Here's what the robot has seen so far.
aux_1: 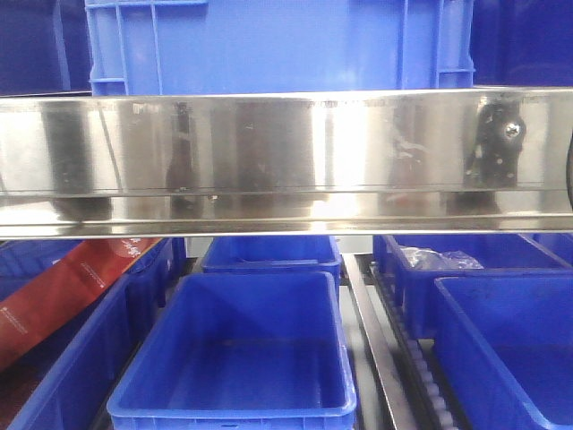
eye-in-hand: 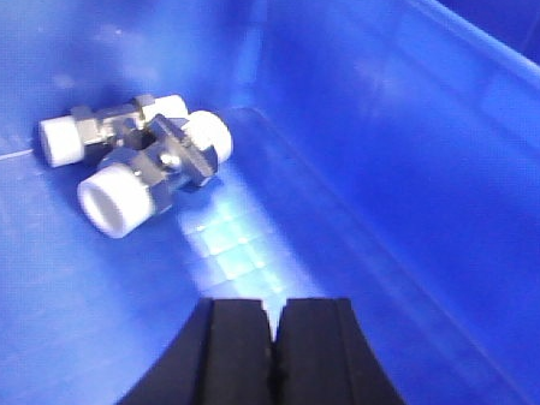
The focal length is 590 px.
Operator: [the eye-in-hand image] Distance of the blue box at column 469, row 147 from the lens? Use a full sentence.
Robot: The z-distance from the camera to the blue box at column 469, row 147 is 30.8 centimetres.
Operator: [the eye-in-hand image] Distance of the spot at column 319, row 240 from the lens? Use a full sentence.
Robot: Looking through the camera, the spot at column 319, row 240 is about 37.6 centimetres away.
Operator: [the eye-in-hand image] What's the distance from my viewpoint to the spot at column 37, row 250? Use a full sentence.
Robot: Along the camera's viewing axis, the spot at column 37, row 250 is 33.5 centimetres out.
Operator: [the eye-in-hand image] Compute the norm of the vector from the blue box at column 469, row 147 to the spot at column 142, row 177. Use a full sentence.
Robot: A string stretched from the blue box at column 469, row 147 to the spot at column 142, row 177 would measure 17.7 centimetres.
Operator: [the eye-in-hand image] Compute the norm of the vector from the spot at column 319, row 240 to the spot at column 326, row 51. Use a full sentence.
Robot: The Euclidean distance from the spot at column 319, row 240 to the spot at column 326, row 51 measures 12.6 centimetres.
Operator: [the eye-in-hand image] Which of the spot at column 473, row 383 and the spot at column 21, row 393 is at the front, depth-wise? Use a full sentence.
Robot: Of the spot at column 473, row 383 and the spot at column 21, row 393, the shallower in depth is the spot at column 21, row 393.
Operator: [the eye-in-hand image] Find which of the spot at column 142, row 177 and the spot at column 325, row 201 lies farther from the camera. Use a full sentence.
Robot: When the spot at column 142, row 177 and the spot at column 325, row 201 are compared by camera distance, the farther is the spot at column 325, row 201.
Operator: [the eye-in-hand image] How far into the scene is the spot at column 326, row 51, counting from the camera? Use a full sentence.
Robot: From the lens, the spot at column 326, row 51 is about 38.8 centimetres away.
